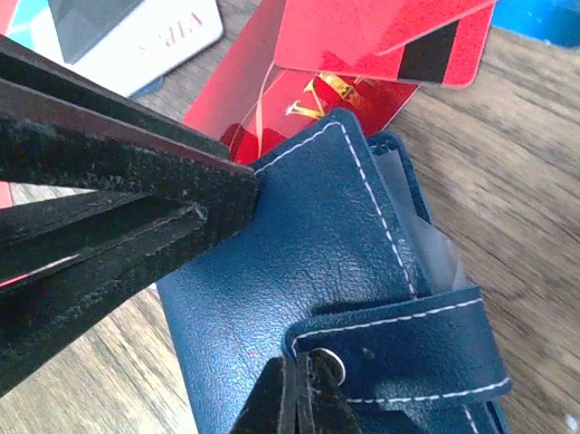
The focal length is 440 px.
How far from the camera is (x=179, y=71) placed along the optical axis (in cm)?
14.0

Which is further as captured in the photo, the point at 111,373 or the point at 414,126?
the point at 111,373

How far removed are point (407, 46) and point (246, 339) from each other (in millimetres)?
80

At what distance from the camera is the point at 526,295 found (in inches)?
3.66

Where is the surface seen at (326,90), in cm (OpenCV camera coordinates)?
(1.0, -3.3, 11.5)

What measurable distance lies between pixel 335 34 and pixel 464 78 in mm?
35

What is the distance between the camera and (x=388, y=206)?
9.1 centimetres

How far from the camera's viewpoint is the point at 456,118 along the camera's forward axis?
100 mm

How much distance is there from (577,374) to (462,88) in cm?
6.6

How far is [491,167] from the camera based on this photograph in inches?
3.81

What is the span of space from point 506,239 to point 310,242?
0.04 meters

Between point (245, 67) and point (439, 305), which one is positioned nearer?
point (439, 305)

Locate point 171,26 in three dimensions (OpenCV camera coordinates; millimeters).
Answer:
(-38, -62, 141)

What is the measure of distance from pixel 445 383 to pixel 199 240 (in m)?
0.06

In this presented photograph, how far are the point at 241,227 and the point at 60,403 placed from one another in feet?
0.40

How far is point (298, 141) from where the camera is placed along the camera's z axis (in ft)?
0.33

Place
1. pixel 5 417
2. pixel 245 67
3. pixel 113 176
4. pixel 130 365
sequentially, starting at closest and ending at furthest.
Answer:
pixel 113 176 < pixel 245 67 < pixel 130 365 < pixel 5 417

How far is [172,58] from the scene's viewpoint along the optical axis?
141mm

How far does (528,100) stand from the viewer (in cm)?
9.4

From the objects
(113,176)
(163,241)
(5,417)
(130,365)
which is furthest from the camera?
(5,417)

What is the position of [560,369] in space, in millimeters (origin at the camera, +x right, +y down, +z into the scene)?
(57, 32, 90)

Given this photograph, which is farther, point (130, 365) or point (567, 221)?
point (130, 365)

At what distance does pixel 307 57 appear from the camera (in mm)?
118
